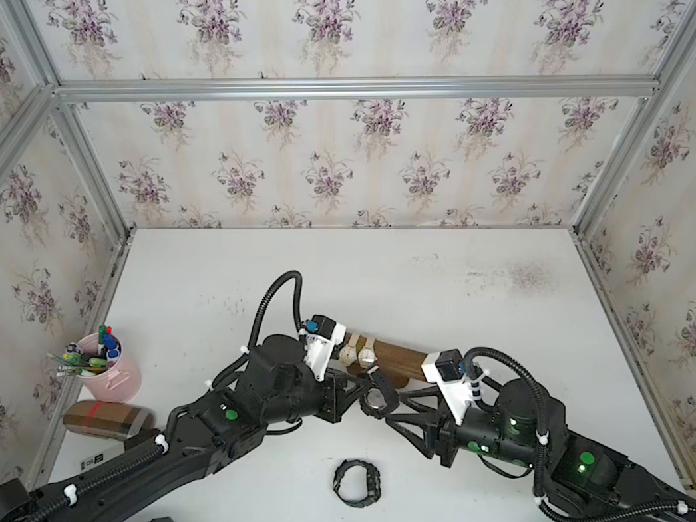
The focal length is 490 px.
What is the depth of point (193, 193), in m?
1.165
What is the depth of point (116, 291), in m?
1.097
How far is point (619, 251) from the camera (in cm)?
113.8
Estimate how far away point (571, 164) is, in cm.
112.8
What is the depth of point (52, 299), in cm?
97.3
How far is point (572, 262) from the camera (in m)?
1.163
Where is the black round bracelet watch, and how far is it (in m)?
(373, 492), 0.783 m
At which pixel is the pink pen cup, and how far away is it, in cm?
(99, 360), 84.2 cm
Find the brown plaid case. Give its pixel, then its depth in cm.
(104, 419), 86.6 cm
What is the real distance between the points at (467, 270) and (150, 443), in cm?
82.3
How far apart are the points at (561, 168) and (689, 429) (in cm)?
60.3
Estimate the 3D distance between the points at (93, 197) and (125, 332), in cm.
32.3
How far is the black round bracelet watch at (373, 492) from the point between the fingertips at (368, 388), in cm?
17.5
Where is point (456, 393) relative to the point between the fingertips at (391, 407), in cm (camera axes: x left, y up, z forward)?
-7.5, 4.0, -7.9
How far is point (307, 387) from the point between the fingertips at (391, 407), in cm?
12.8
